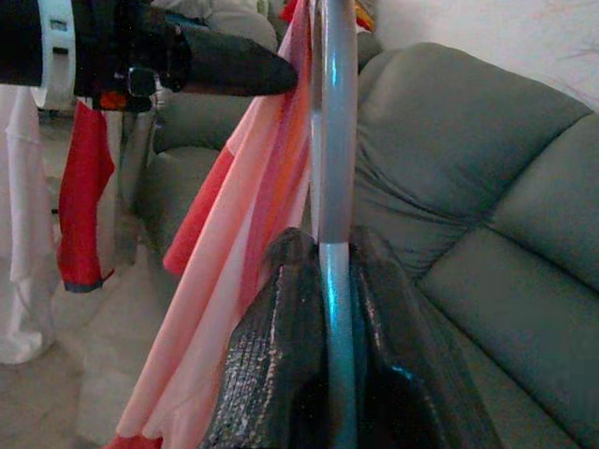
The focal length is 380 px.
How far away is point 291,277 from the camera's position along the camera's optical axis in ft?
0.234

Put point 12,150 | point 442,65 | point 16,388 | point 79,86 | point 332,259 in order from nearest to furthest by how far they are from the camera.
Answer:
point 332,259 → point 79,86 → point 12,150 → point 16,388 → point 442,65

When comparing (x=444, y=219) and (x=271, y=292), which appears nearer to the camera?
(x=271, y=292)

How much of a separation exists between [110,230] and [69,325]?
0.925 ft

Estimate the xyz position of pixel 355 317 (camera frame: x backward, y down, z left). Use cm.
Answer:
(-7.0, 1.8, -1.1)

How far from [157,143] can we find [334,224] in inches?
37.07

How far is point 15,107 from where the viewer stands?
0.579 metres

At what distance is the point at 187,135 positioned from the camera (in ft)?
3.069

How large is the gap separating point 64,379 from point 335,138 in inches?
38.18

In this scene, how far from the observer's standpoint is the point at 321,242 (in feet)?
0.262

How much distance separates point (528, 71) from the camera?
0.946 meters

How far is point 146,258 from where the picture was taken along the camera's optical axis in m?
1.159

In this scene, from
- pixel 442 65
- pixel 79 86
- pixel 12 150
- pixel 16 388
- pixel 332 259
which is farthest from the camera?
pixel 442 65

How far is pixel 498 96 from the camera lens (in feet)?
2.828

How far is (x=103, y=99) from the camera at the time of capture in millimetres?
174

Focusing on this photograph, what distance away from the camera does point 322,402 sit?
0.207 ft

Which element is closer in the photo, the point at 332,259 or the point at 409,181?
the point at 332,259

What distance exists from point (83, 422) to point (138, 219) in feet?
1.494

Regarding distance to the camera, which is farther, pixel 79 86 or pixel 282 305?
pixel 79 86

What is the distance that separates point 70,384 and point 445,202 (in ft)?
3.098

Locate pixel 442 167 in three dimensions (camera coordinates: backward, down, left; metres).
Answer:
(-0.912, -0.128, -0.349)

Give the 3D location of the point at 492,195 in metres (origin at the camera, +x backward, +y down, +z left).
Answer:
(-0.881, -0.060, -0.457)

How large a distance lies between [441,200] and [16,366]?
102.2 cm
